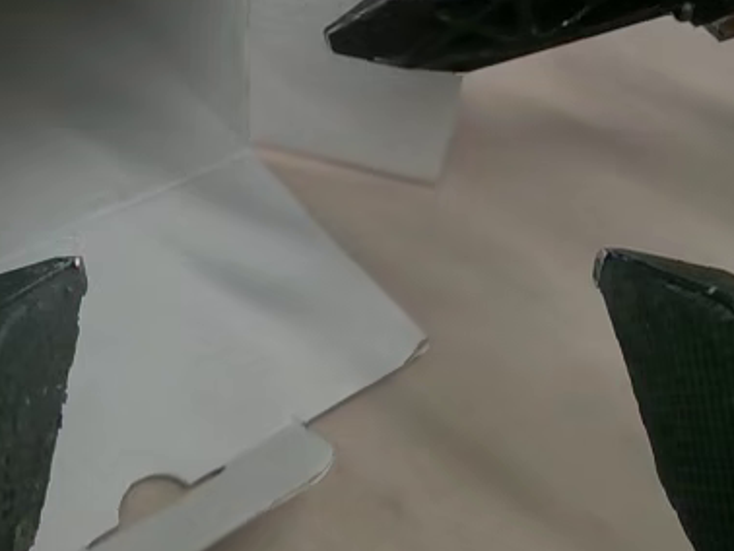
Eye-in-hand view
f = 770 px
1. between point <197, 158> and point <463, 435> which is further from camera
point <197, 158>
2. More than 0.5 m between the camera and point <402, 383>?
no
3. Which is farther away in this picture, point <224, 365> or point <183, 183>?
point <183, 183>
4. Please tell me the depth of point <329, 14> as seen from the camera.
~0.177 m
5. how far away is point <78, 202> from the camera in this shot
~0.217 m
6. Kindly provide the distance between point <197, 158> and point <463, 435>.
~0.117 m
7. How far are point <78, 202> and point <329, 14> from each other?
~0.095 m
